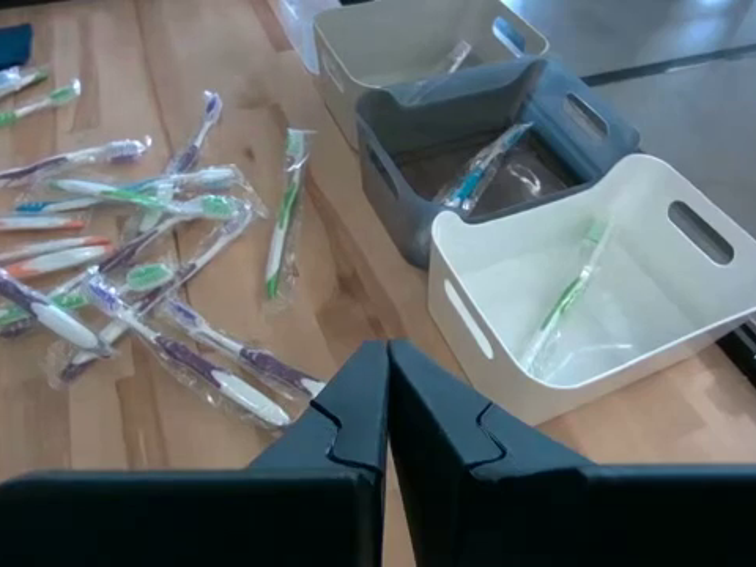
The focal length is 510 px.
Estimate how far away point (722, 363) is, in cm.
36.3
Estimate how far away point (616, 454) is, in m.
0.32
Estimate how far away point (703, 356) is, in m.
0.37
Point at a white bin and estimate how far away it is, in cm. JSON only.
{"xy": [667, 298], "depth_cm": 38.9}
